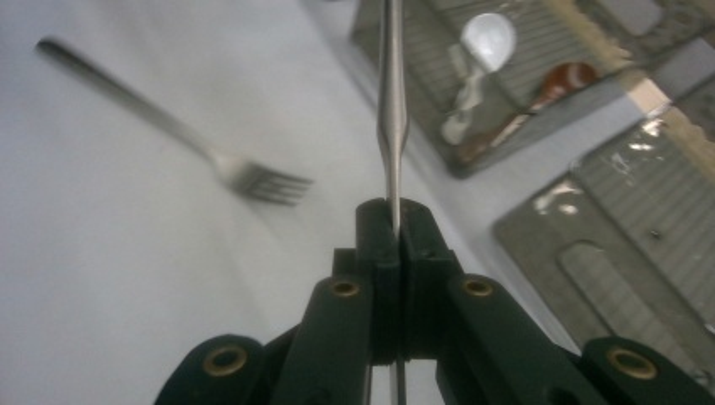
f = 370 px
[request] Estimate the distance between the camera and the spot at x=292, y=247.
[reply] 20.8 centimetres
[request] Which one's further back, the spot at x=574, y=26 or the spot at x=314, y=140?
[reply] The spot at x=574, y=26
[request] How far off is the spot at x=129, y=124 from whoever took this picture?
[reply] 21.4 centimetres
[request] Estimate depth: the spot at x=36, y=34.
[reply] 22.4 centimetres
[request] How far does the camera sit from the spot at x=274, y=142?
[reply] 23.4 centimetres
